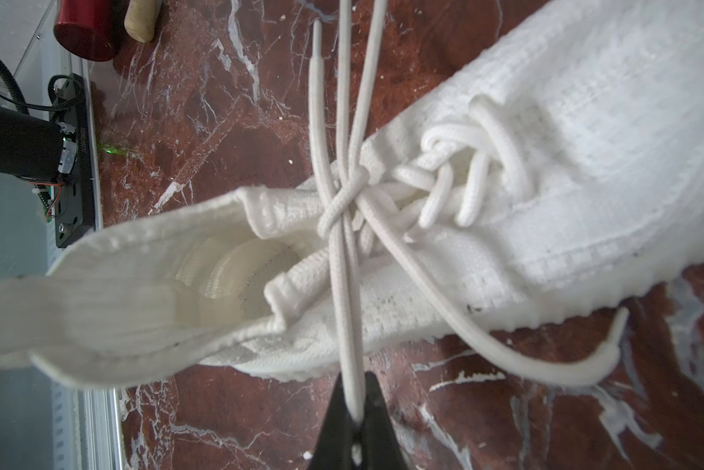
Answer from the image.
How far is the shoe displaced vertically from the end effector's aim, in the end effector frame? Don't use digits. -> up by six centimetres
How far should you strafe to line up with the shoe? Don't use digits. -> right by six centimetres
alignment move for the knot at x=356, y=184? Don't use digits. -> right by zero centimetres, then up by six centimetres
